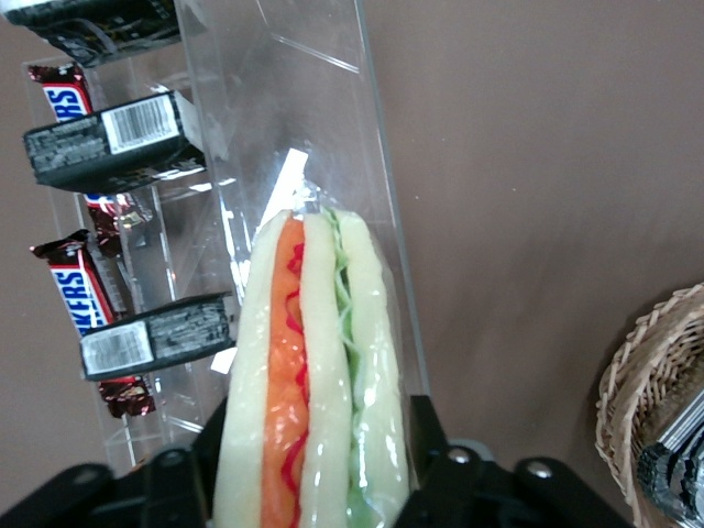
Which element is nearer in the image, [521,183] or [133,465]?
[521,183]

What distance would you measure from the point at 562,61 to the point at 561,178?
88 mm

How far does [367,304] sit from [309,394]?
3.5 cm

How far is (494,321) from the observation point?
33.0 cm

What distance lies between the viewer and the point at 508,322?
1.081 feet

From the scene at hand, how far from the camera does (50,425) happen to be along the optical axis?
0.352m

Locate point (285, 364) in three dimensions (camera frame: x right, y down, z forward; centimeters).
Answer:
(-2.2, 3.1, 12.9)

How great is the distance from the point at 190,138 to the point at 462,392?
0.870ft

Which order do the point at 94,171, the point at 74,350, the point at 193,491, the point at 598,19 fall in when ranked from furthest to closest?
the point at 74,350
the point at 598,19
the point at 94,171
the point at 193,491

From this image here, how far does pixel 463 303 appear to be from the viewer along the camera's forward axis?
0.330m

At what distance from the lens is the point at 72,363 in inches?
13.67

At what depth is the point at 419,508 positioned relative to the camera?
0.078 m

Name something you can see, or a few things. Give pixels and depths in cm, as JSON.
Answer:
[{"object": "sandwich", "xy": [319, 375], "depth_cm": 12.5}]

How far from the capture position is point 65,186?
201 mm

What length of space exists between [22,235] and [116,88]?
0.145 meters

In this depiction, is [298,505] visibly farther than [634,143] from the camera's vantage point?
No

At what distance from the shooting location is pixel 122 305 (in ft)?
1.010

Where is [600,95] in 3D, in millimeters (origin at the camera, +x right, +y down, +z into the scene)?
(183, -128, 316)
